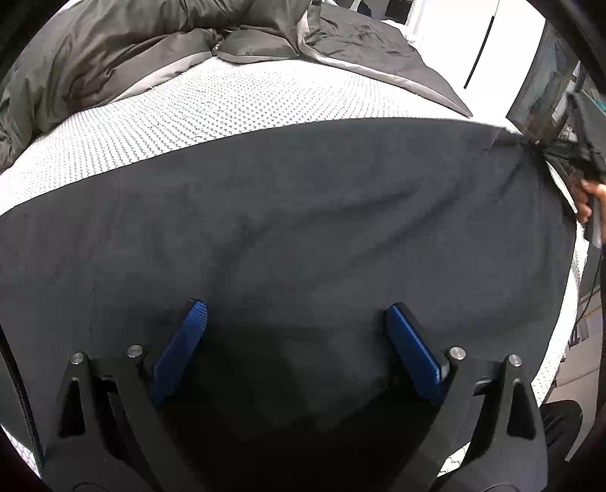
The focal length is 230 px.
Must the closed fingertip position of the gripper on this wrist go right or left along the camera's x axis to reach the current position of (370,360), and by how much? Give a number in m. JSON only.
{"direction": "right", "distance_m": 0.037}

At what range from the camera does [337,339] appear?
0.349 ft

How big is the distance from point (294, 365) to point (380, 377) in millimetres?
43

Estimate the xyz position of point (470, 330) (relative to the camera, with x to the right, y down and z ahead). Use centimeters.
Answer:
(11.2, 5.6, 11.0)

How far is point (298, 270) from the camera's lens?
0.125 metres

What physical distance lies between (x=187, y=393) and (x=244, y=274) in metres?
0.072

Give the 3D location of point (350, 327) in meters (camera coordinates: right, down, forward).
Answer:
(0.028, 0.042, 0.110)

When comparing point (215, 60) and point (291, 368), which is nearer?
point (291, 368)

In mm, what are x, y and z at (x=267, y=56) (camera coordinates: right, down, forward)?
(-58, -397, 372)

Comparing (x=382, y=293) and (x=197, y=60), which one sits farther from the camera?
(x=197, y=60)

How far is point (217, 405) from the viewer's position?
3.50 inches

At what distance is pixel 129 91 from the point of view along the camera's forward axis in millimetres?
287

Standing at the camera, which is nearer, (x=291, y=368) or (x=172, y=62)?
(x=291, y=368)

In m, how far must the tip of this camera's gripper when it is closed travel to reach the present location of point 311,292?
0.017

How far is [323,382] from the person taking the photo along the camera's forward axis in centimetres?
9.5

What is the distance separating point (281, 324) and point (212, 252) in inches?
2.26

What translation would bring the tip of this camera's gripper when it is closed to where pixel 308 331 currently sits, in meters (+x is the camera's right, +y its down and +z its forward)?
(0.007, 0.008, -0.022)

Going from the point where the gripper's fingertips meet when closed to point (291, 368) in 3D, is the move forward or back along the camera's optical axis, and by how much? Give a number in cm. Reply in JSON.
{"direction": "back", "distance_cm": 3.3}

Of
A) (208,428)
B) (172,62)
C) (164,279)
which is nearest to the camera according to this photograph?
(208,428)

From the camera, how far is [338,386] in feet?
0.308

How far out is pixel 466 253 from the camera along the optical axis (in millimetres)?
137

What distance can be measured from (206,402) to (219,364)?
0.074ft

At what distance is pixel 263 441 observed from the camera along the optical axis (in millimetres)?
79

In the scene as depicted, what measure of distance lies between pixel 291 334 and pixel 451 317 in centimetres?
9.9

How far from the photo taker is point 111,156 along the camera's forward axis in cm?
16.3

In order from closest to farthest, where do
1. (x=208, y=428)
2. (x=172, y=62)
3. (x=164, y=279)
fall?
(x=208, y=428) < (x=164, y=279) < (x=172, y=62)

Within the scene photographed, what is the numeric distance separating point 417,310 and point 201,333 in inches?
4.60
